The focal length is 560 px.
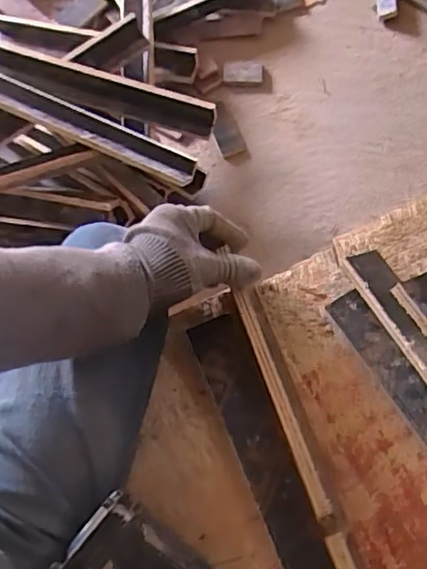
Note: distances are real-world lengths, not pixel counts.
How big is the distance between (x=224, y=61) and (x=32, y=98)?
0.497 m

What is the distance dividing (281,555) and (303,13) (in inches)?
56.45

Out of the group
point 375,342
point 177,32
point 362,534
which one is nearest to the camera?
point 362,534

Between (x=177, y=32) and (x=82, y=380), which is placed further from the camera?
(x=177, y=32)

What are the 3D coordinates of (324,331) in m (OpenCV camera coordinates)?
(0.115, 0.050, 0.559)

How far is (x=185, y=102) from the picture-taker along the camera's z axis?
130.9 centimetres

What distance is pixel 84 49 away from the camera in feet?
4.671

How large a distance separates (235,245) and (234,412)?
0.542 feet

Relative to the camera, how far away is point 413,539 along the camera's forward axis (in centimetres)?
46.2

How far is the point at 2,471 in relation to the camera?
44.7 cm

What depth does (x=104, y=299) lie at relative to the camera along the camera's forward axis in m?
0.432

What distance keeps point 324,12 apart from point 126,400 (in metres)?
1.348

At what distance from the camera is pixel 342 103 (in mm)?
1440

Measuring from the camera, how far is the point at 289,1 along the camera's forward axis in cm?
155.2

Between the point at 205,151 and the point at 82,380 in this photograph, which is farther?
the point at 205,151

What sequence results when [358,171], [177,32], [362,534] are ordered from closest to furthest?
[362,534] → [358,171] → [177,32]

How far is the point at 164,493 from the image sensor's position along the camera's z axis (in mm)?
517

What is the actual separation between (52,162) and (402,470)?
1.025 metres

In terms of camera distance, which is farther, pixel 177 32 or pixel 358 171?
pixel 177 32

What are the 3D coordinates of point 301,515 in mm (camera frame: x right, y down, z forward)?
(80, 211, 476)

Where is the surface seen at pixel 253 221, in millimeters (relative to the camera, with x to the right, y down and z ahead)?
(103, -142, 1381)

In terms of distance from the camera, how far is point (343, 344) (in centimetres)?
54.8

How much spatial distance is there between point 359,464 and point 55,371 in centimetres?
28.7
